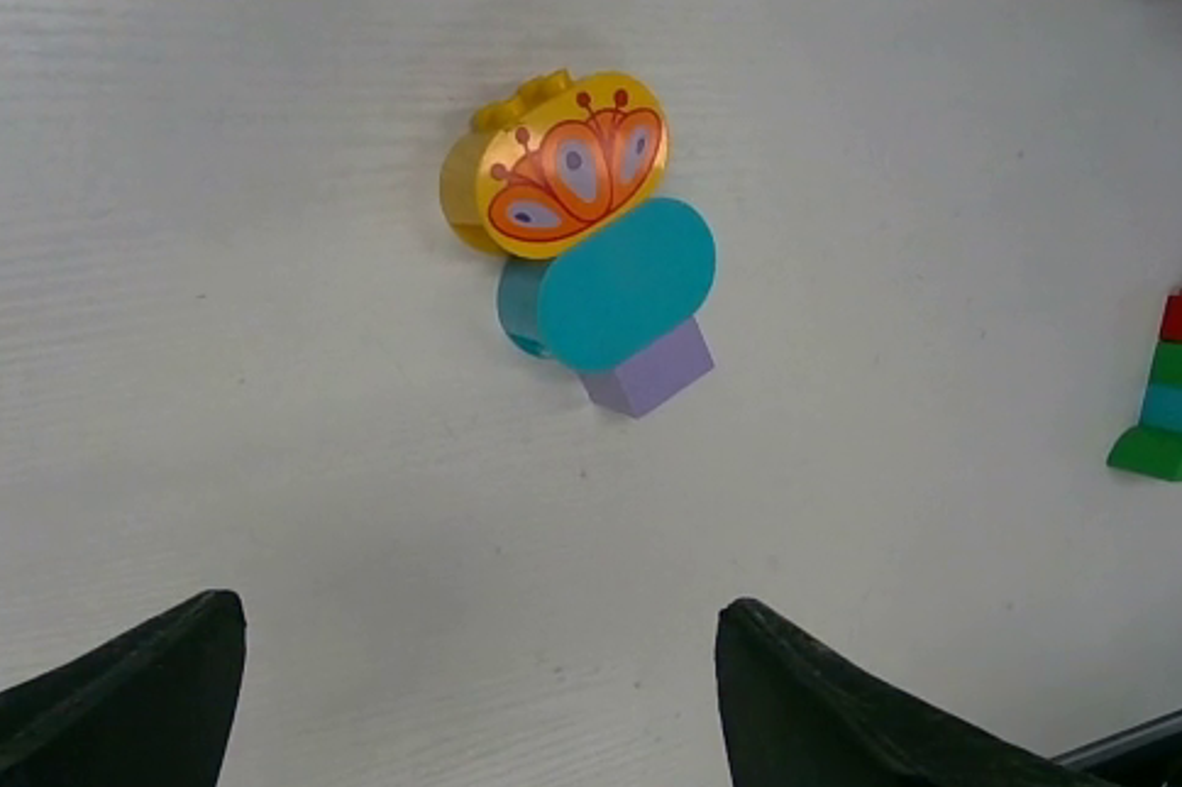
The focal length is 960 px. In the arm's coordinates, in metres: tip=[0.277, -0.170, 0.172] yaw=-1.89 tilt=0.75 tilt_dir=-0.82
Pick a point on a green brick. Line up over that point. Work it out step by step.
Green brick: at (1171, 455)
Where the gripper would land: (278, 448)
Gap right in the image ≈ 0.373 m
Gap up in the image ≈ -0.022 m
Image right, in the arm's axes = (cos(yaw), sin(yaw)) = (cos(-1.89), sin(-1.89)) = (-0.314, -0.949)
Image up, in the arm's axes = (-sin(yaw), cos(yaw)) = (0.949, -0.314)
Move = gap right · image right + gap up · image up = 0.373 · (-0.314, -0.949) + (-0.022) · (0.949, -0.314) = (-0.138, -0.347) m
New position = tip + move = (0.277, -0.170) + (-0.138, -0.347) = (0.139, -0.517) m
Length of the move = √((-0.138)² + (-0.347)²) = 0.373 m
Lined up before moving (within 0.02 m)? 0.373 ≥ 0.02, so no
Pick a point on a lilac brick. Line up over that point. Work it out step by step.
Lilac brick: at (677, 358)
Where the gripper would land: (278, 448)
Gap right in the image ≈ 0.116 m
Gap up in the image ≈ 0.027 m
Image right, in the arm's axes = (cos(yaw), sin(yaw)) = (cos(-1.89), sin(-1.89)) = (-0.314, -0.949)
Image up, in the arm's axes = (-sin(yaw), cos(yaw)) = (0.949, -0.314)
Move = gap right · image right + gap up · image up = 0.116 · (-0.314, -0.949) + 0.027 · (0.949, -0.314) = (-0.011, -0.119) m
New position = tip + move = (0.277, -0.170) + (-0.011, -0.119) = (0.266, -0.289) m
Length of the move = √((-0.011)² + (-0.119)²) = 0.120 m
Lined up before moving (within 0.02 m)? 0.120 ≥ 0.02, so no
